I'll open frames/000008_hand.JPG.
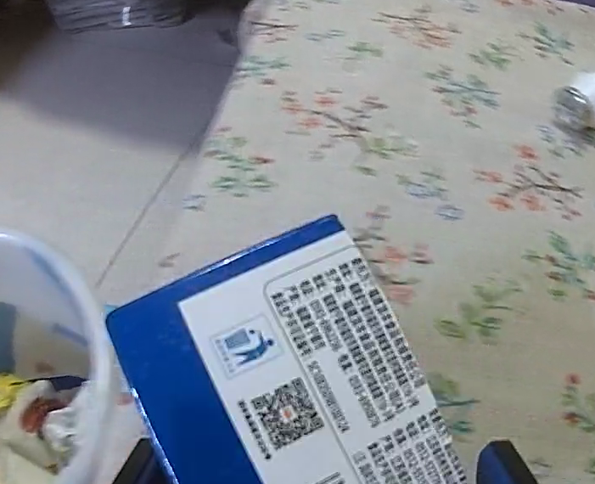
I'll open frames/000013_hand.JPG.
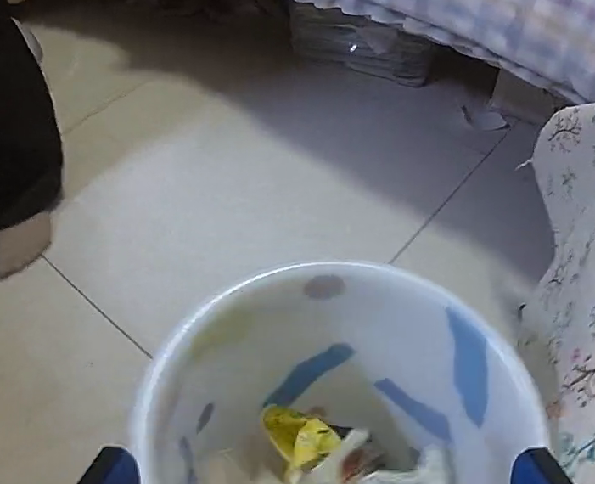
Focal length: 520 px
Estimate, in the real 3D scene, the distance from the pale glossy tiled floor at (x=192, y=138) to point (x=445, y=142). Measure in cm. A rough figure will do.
41 centimetres
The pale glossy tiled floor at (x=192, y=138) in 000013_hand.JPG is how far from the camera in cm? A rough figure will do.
81 centimetres
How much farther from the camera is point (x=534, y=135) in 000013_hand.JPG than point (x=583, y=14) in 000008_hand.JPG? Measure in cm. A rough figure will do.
52 centimetres
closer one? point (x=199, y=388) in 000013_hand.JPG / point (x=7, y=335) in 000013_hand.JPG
Point (x=199, y=388) in 000013_hand.JPG
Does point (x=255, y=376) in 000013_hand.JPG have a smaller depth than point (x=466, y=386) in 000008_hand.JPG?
No
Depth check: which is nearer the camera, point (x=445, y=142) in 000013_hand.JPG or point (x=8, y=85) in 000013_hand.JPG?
Point (x=8, y=85) in 000013_hand.JPG
